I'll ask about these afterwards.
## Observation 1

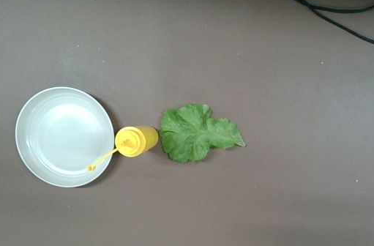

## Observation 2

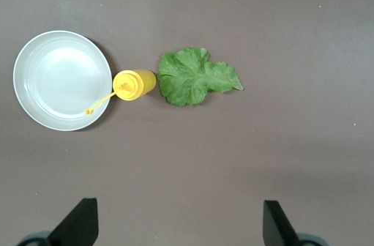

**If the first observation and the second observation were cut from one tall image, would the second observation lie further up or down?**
Down

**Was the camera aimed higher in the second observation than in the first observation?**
No

